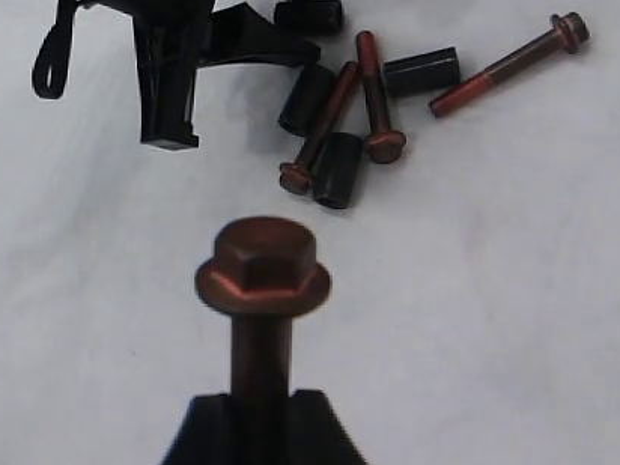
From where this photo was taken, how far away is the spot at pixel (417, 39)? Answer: 36.1cm
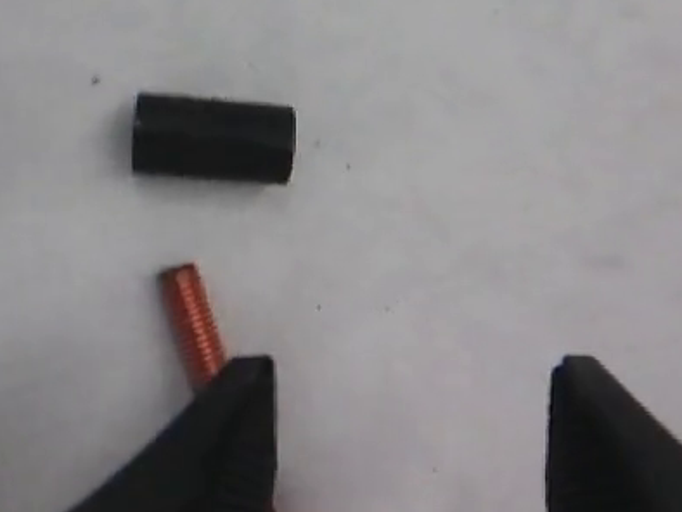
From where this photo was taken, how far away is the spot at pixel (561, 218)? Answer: 20.9cm
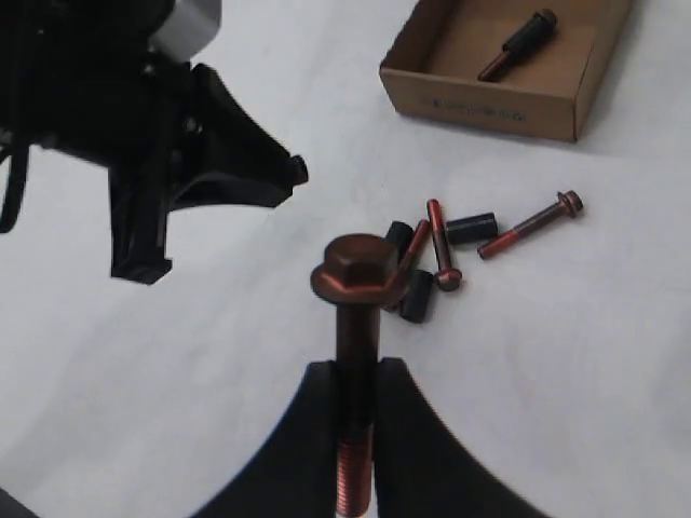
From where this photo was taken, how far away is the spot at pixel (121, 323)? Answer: 45.1cm
